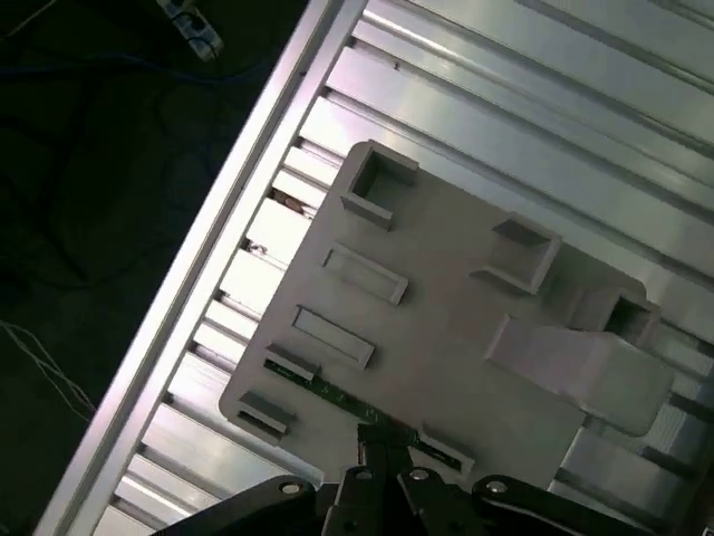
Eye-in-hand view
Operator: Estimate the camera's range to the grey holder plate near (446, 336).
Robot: 289 mm
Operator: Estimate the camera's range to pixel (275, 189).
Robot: 309 mm
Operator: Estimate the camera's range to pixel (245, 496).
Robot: 101 mm
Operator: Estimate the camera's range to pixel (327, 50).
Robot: 307 mm
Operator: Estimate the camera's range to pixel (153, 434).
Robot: 304 mm
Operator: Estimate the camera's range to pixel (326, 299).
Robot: 293 mm
